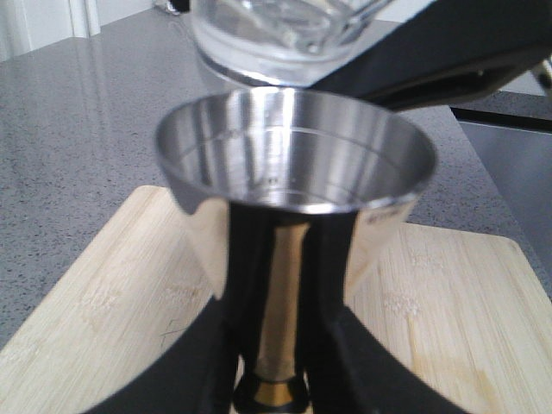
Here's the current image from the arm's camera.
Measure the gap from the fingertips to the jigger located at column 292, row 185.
0.040 m.
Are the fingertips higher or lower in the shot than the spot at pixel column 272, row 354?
Higher.
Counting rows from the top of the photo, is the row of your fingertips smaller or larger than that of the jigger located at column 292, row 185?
Larger.
